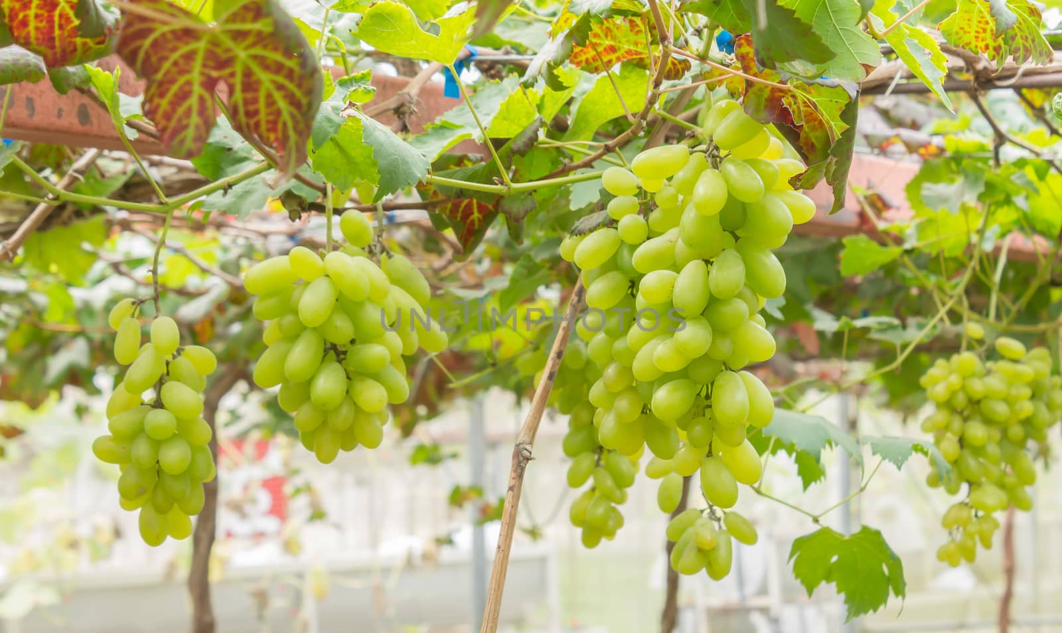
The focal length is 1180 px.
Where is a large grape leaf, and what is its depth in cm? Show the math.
Location: (804, 120)
Edge pixels: (736, 42), (847, 184)
Size in the image = √((847 − 736)² + (184 − 42)²) = 180 px
Real size ≈ 9.9 cm
Distance from the camera = focal length × real size / size in the image = 1180 × 9.9 / 180 = 64.9 cm
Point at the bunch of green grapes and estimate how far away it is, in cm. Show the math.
Location: (688, 311)
Edge pixels: (676, 566), (717, 104)
Size in the image = √((717 − 676)² + (566 − 104)²) = 464 px
Real size ≈ 26.2 cm
Distance from the camera = focal length × real size / size in the image = 1180 × 26.2 / 464 = 66.6 cm
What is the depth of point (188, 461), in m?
0.73
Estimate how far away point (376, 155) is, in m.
0.70
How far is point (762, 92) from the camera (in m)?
0.63
